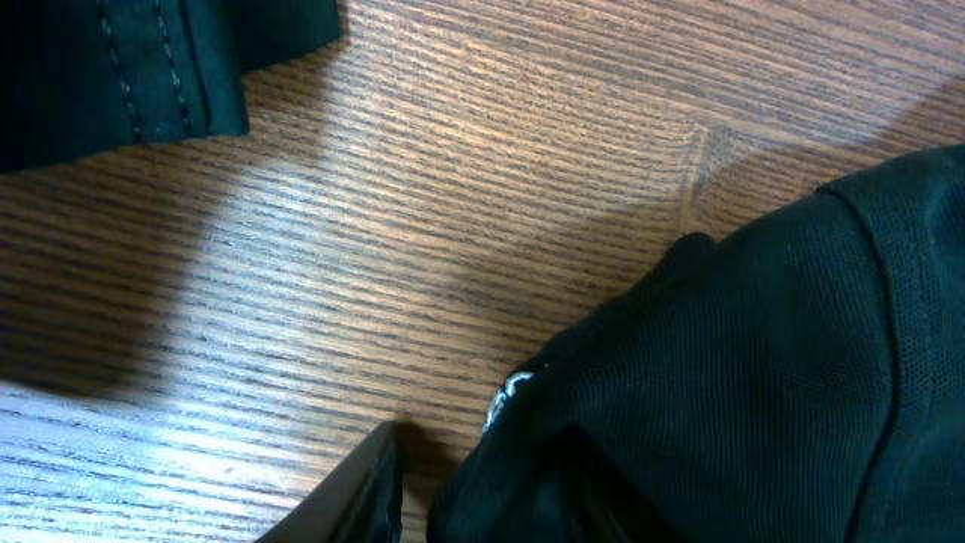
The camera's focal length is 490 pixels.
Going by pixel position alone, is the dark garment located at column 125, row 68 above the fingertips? yes
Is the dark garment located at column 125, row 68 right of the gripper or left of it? left
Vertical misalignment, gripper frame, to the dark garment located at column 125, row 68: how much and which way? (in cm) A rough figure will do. up 7 cm
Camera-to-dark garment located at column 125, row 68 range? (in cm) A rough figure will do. 6 cm
